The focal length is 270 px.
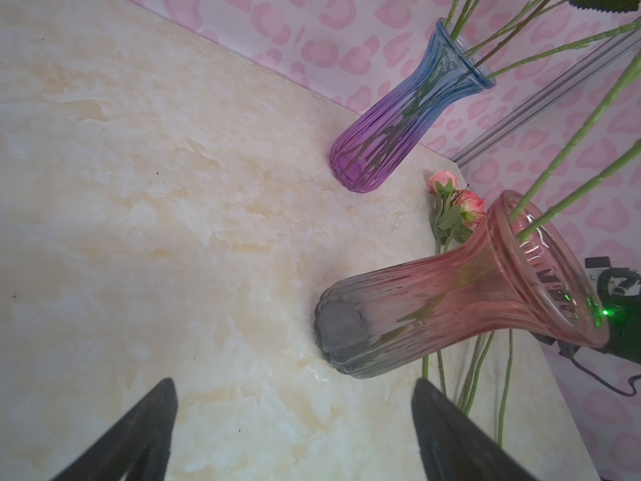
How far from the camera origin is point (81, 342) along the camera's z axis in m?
0.188

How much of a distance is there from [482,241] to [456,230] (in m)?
0.449

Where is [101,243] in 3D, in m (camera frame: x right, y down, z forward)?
(-0.198, 0.002, 0.223)

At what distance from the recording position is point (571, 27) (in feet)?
1.946

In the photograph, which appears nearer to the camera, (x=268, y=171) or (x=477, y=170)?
(x=268, y=171)

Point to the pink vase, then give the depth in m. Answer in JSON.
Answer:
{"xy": [458, 300], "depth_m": 0.210}

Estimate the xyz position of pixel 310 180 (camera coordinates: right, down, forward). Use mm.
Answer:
(-18, -88, 425)

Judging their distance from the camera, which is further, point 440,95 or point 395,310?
point 440,95

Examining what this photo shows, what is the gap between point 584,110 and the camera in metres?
0.677

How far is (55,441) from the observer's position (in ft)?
0.529

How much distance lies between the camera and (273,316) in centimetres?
29.2

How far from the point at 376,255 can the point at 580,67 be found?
25.89 inches

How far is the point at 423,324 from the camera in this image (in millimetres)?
231

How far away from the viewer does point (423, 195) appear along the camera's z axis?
2.047ft

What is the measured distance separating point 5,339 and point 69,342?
3.6 centimetres

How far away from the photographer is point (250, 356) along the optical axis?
10.23 inches

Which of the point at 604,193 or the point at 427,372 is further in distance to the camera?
the point at 604,193

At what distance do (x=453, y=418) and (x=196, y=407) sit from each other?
0.707 feet
